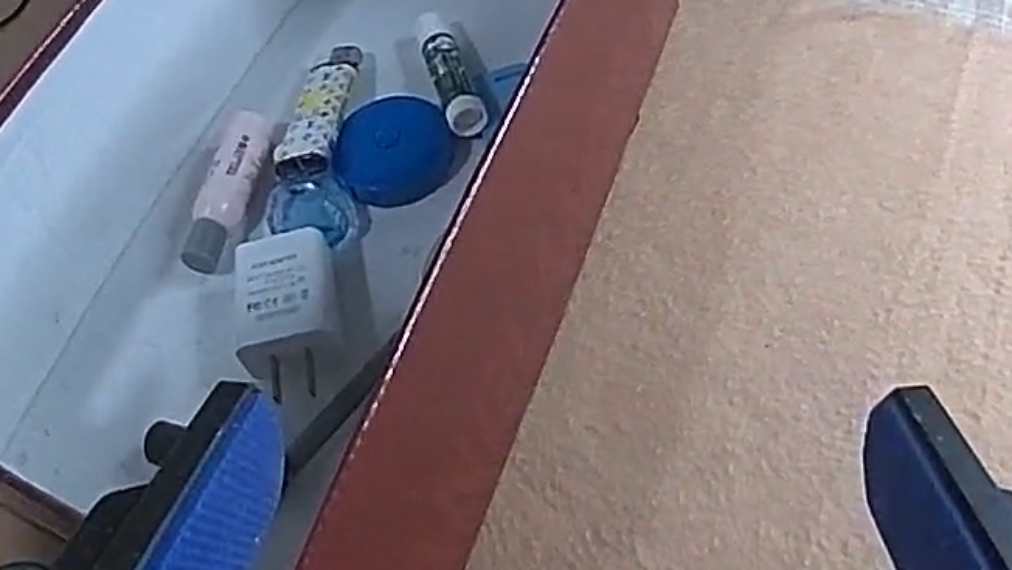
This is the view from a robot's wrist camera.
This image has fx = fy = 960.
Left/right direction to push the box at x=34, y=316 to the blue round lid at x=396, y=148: right.
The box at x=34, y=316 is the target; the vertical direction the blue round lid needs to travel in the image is down.
